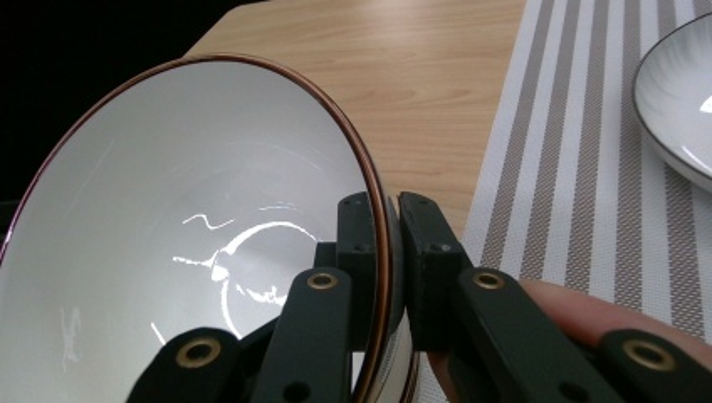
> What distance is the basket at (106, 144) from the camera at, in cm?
Not found
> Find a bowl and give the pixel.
(193, 227)
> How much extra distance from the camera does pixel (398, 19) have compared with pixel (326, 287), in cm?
37.1
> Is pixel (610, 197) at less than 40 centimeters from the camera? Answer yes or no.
Yes
